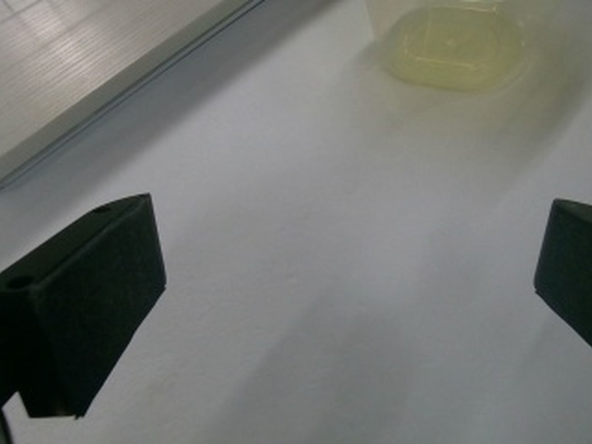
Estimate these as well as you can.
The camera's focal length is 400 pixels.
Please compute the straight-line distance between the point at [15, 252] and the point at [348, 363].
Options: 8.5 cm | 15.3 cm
15.3 cm
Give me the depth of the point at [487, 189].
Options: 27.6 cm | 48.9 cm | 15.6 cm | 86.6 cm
15.6 cm
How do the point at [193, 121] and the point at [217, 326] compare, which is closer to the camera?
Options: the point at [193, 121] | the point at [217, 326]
the point at [217, 326]
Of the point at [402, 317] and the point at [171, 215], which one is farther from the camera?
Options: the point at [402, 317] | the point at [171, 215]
the point at [171, 215]
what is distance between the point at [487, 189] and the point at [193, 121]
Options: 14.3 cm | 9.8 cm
14.3 cm
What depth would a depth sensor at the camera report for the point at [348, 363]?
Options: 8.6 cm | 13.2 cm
13.2 cm
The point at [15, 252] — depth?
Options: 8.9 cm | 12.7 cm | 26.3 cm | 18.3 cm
18.3 cm
